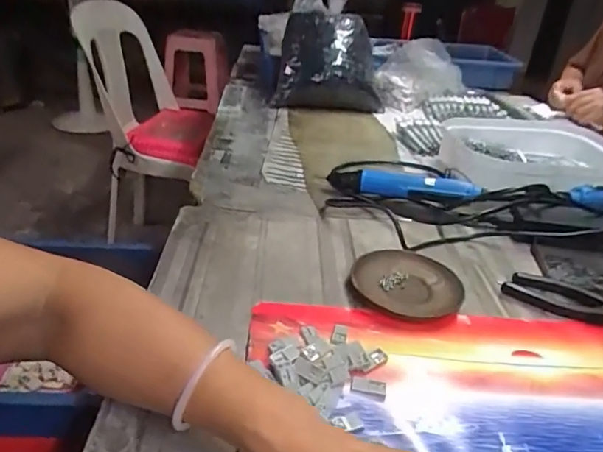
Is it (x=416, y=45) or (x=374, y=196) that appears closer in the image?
(x=374, y=196)

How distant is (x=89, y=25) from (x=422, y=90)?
1018mm

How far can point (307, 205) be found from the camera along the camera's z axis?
2.300ft

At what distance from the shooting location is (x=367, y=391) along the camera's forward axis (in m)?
0.402

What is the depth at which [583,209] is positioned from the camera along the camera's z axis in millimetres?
690

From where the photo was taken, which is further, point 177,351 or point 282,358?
point 282,358

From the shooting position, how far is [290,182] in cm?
76.2

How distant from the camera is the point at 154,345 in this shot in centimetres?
32.0

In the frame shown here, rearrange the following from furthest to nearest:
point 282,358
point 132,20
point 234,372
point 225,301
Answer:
point 132,20 → point 225,301 → point 282,358 → point 234,372

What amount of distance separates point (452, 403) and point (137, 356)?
0.822 ft

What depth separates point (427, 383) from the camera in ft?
1.362

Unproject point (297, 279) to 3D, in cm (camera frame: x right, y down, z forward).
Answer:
(-0.4, 5.9, 54.0)

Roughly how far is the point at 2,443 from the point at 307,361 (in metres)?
0.372

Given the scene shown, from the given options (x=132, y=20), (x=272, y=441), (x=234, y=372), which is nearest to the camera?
(x=272, y=441)

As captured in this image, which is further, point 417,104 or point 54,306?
point 417,104

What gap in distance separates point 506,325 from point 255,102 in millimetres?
819

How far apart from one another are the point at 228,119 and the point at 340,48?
330mm

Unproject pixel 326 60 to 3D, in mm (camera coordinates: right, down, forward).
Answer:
(57, -380, 1130)

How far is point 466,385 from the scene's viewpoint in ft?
1.374

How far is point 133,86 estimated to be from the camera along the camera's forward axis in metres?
1.765

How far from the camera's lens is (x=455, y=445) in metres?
0.367

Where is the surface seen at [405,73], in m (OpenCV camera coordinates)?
(0.254, -0.373, 1.206)

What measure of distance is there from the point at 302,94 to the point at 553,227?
668 millimetres
